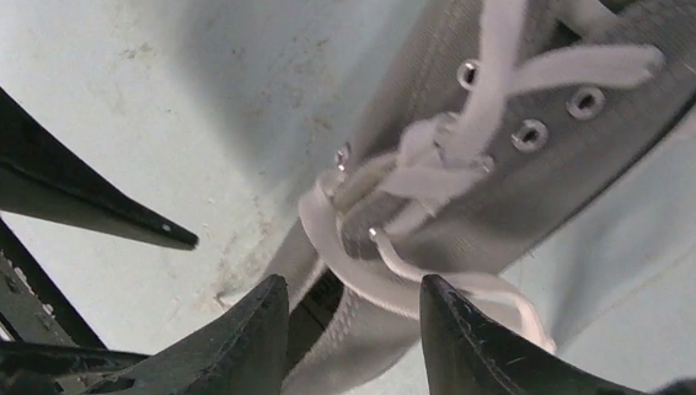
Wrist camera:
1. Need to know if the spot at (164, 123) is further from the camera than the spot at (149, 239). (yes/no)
Yes.
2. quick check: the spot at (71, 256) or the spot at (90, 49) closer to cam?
The spot at (90, 49).
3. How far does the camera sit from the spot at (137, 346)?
298 millimeters.
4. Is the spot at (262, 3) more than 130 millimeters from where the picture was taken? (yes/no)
Yes.
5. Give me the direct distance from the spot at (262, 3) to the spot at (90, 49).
99 millimeters.
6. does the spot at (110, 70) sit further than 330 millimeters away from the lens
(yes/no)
No.
